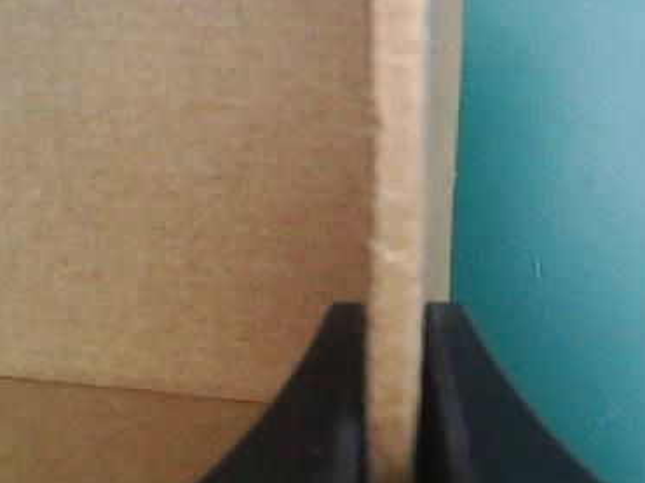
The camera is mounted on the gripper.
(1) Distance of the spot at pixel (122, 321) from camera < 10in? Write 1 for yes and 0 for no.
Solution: 1
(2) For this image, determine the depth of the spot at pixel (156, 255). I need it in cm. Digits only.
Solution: 18.6
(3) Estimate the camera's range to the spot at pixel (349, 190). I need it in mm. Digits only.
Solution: 175
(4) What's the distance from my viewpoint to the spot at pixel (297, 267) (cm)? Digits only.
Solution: 18.3
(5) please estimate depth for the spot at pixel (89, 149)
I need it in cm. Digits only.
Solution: 18.1
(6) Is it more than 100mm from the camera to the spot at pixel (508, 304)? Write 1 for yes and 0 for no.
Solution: 1
